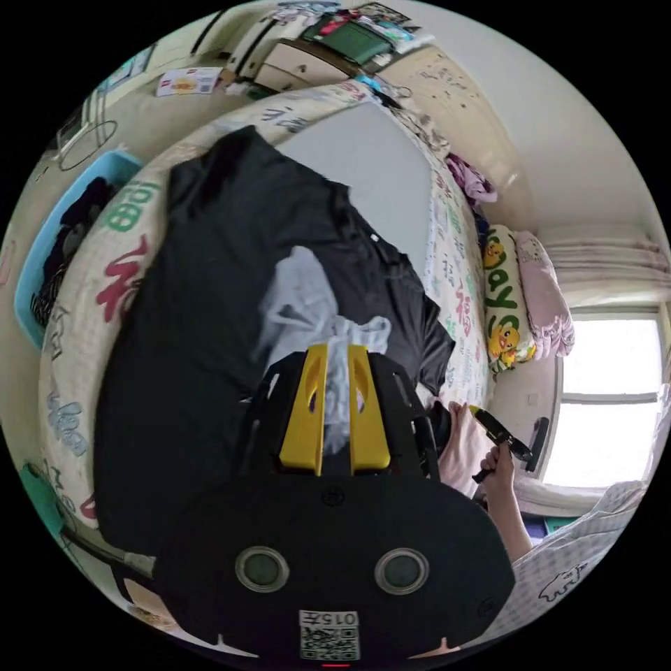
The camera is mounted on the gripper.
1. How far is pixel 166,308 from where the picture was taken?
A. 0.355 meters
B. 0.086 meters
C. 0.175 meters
C.
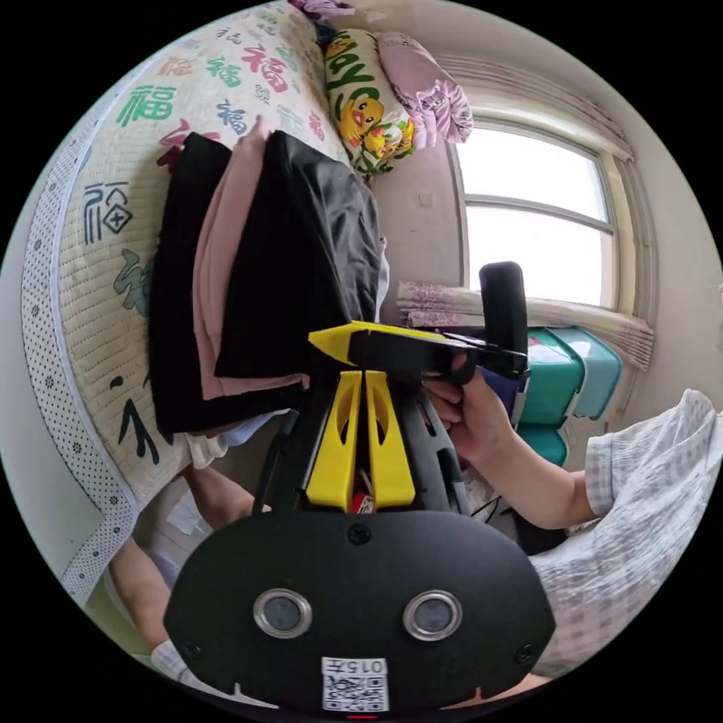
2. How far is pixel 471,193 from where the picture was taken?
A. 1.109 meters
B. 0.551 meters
A.
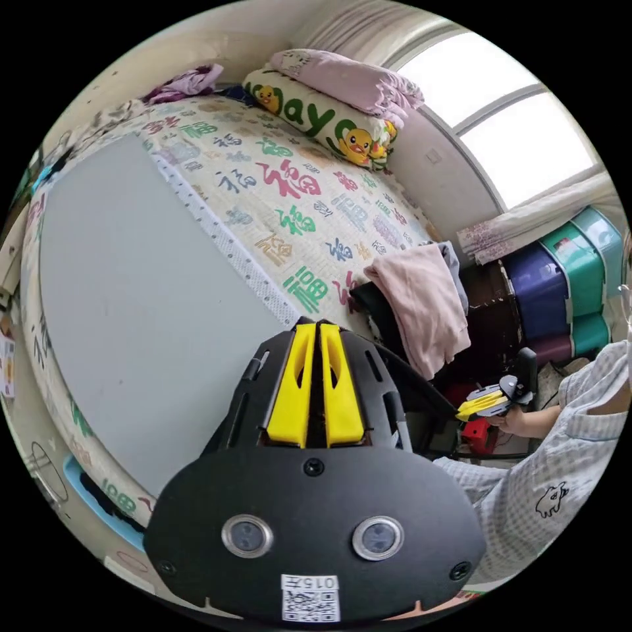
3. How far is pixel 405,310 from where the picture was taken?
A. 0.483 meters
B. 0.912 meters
A.
